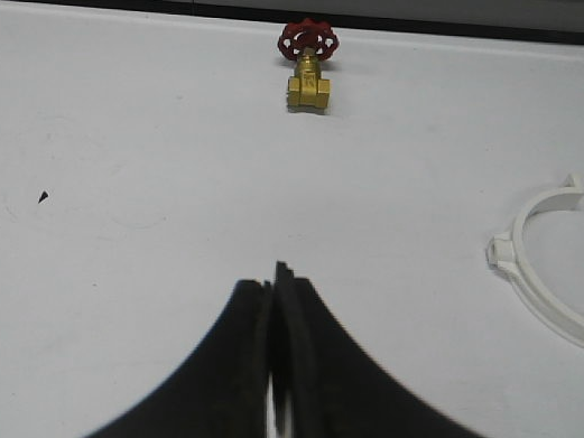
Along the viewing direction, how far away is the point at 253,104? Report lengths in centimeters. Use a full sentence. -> In this image, the depth of the point at 253,104 is roughly 45.3 cm.
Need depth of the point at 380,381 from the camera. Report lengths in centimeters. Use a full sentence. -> Seen from the camera, the point at 380,381 lies at a depth of 8.0 cm.
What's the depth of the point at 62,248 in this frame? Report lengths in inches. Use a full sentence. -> The camera sees the point at 62,248 at a depth of 13.9 in.
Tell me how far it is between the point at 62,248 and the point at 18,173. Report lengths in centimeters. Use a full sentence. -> As the crow flies, the point at 62,248 to the point at 18,173 is 7.5 cm.
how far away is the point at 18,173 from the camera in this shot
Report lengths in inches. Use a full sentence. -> The point at 18,173 lies at roughly 15.1 in from the camera.
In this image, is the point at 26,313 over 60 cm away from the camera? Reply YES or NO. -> NO
